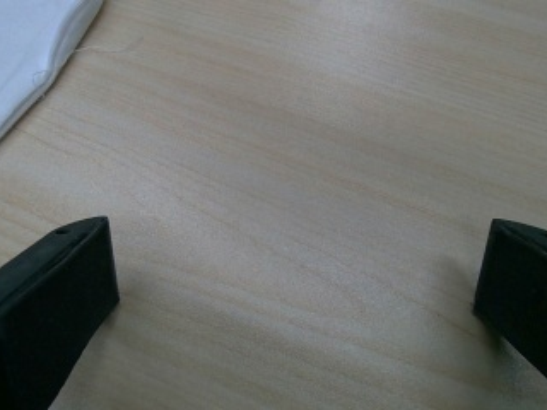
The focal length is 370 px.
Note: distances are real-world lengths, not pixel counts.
(1) What is the Euclidean distance between the spot at column 301, row 369 and the spot at column 67, row 325?
Solution: About 5.5 cm.
(2) In terms of distance to the camera, which is greater: the spot at column 84, row 81 or the spot at column 67, row 325?
Solution: The spot at column 84, row 81 is further.
(3) The spot at column 517, row 81 vs the spot at column 274, row 270: is the first one nearer the camera? (yes/no)
Solution: No.
(4) Is it more than 20 cm from the camera to the spot at column 301, row 369? (yes/no)
Solution: No.
